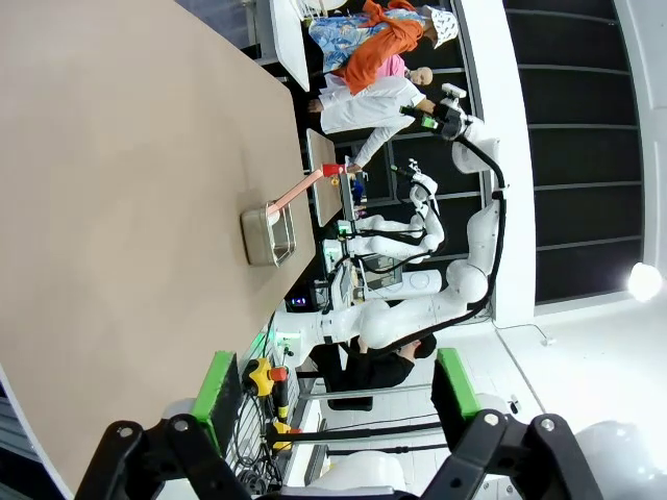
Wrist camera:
Input: If I'm looking through this camera, how far away is the surface at (183,188)?
Output: 1.6ft.
Input: is the surface at (598,213) closer than 30ft to the camera
Output: Yes.
Input: Give the 3D distance separating the surface at (502,349) and the surface at (292,364).
Output: 12.5ft.
